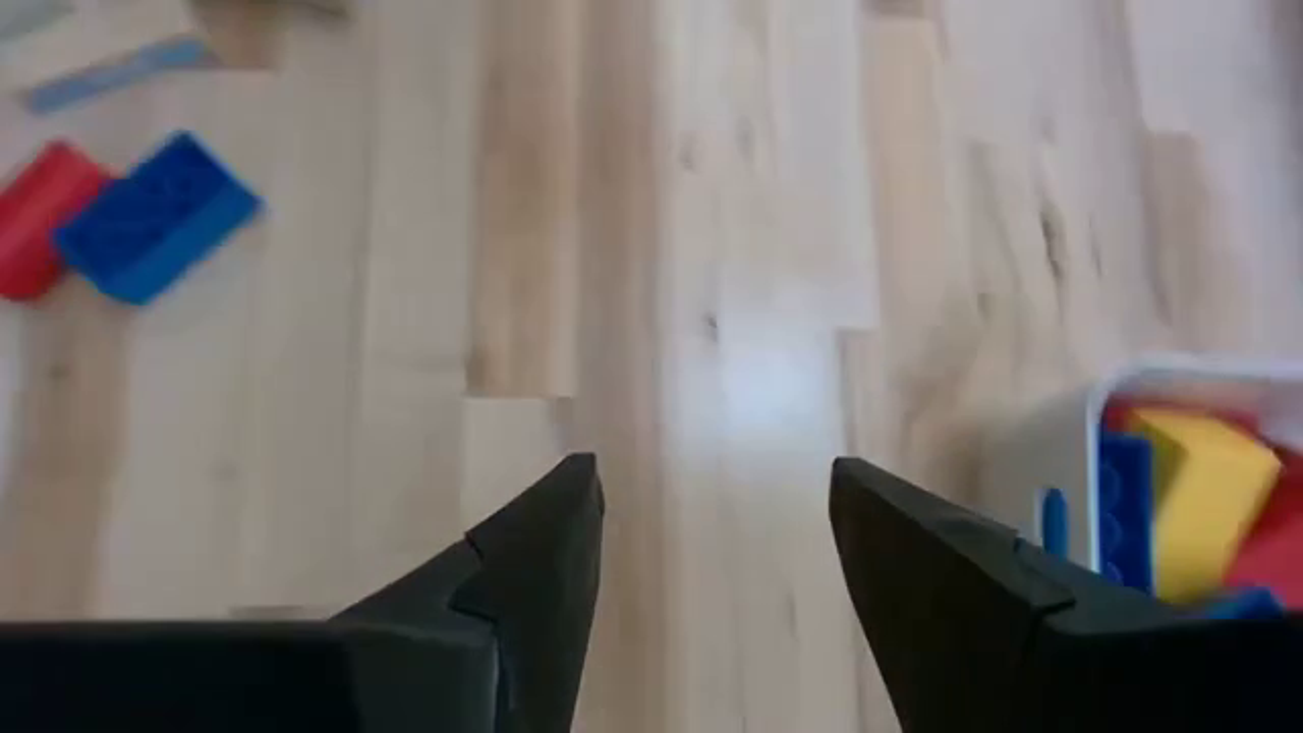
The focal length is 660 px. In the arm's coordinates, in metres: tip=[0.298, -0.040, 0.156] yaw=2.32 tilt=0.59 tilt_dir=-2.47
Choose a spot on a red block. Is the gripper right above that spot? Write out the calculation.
Red block: at (62, 182)
Going straight down, the gripper lands at: (664, 505)
Offset right in the picture ~ -0.233 m
Offset up in the picture ~ 0.118 m
Picture right, in the arm's axes = (cos(yaw), sin(yaw)) = (cos(2.32), sin(2.32)) = (-0.681, 0.732)
Picture up, in the arm's axes = (-sin(yaw), cos(yaw)) = (-0.732, -0.681)
Move = offset right * picture right + offset up * picture up = -0.233 * (-0.681, 0.732) + 0.118 * (-0.732, -0.681) = (0.072, -0.251) m
Goal = tip + move = (0.298, -0.040) + (0.072, -0.251) = (0.370, -0.291) m
Length of the move = sqrt(0.072**2 + (-0.251)**2) = 0.261 m
Lined up (within 0.02 m)? 0.261 >= 0.02, so no
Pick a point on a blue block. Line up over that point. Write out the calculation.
Blue block: at (165, 212)
Going straight down, the gripper lands at: (664, 505)
Offset right in the picture ~ -0.196 m
Offset up in the picture ~ 0.110 m
Picture right, in the arm's axes = (cos(yaw), sin(yaw)) = (cos(2.32), sin(2.32)) = (-0.681, 0.732)
Picture up, in the arm's axes = (-sin(yaw), cos(yaw)) = (-0.732, -0.681)
Move = offset right * picture right + offset up * picture up = -0.196 * (-0.681, 0.732) + 0.110 * (-0.732, -0.681) = (0.053, -0.218) m
Goal = tip + move = (0.298, -0.040) + (0.053, -0.218) = (0.351, -0.258) m
Length of the move = sqrt(0.053**2 + (-0.218)**2) = 0.224 m
Lined up before moving (within 0.02 m)? 0.224 >= 0.02, so no
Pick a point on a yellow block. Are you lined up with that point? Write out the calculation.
Yellow block: at (1214, 467)
Going straight down, the gripper lands at: (664, 505)
Offset right in the picture ~ 0.169 m
Offset up in the picture ~ 0.010 m
Picture right, in the arm's axes = (cos(yaw), sin(yaw)) = (cos(2.32), sin(2.32)) = (-0.681, 0.732)
Picture up, in the arm's axes = (-sin(yaw), cos(yaw)) = (-0.732, -0.681)
Move = offset right * picture right + offset up * picture up = 0.169 * (-0.681, 0.732) + 0.010 * (-0.732, -0.681) = (-0.122, 0.117) m
Goal = tip + move = (0.298, -0.040) + (-0.122, 0.117) = (0.176, 0.077) m
Length of the move = sqrt((-0.122)**2 + 0.117**2) = 0.169 m
Lined up (within 0.02 m)? 0.169 >= 0.02, so no
